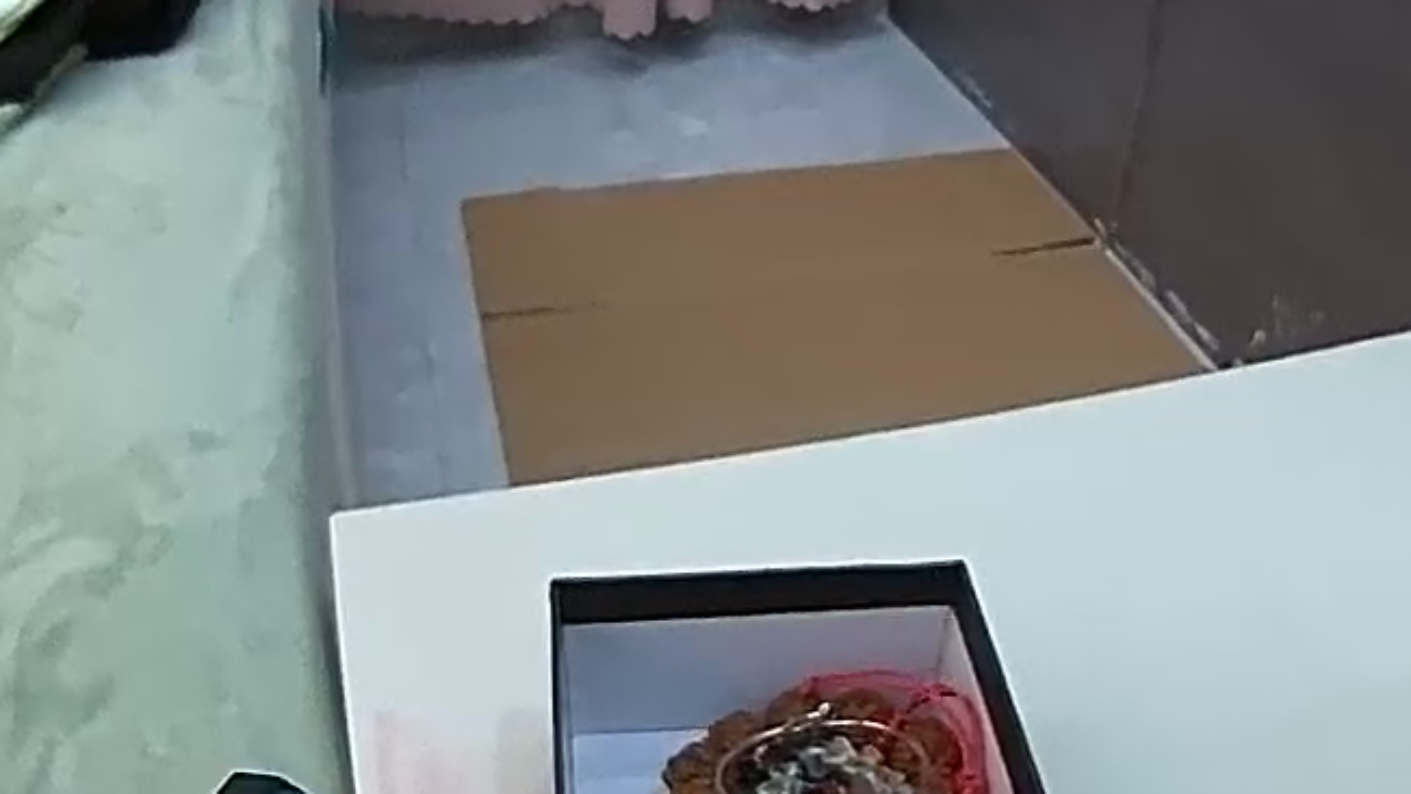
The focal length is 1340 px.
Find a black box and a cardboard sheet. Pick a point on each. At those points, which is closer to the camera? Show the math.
Black box: at (657, 662), depth ≈ 33.4 cm
Cardboard sheet: at (681, 319), depth ≈ 131.2 cm
Comparison: 33.4 < 131.2
Closer to the camera: black box
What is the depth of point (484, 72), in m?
1.74
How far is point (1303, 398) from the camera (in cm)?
50.7
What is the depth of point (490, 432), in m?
1.14
